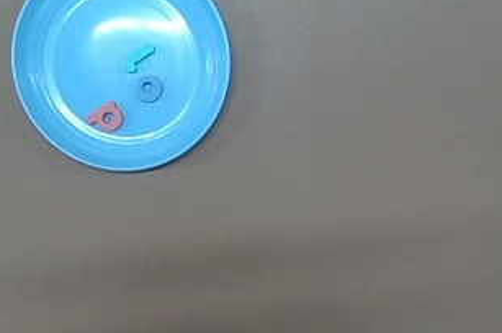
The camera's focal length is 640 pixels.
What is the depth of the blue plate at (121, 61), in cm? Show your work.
Real size ~ 19.7 cm
Edges: (12, 60), (229, 60)
Apparent size = 229 - 12 = 217 px
Distance = focal length * real size / apparent size = 640 * 19.7 / 217 = 58.1 cm
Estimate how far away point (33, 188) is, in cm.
61.7
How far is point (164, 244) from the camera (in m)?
0.631
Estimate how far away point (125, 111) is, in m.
0.600
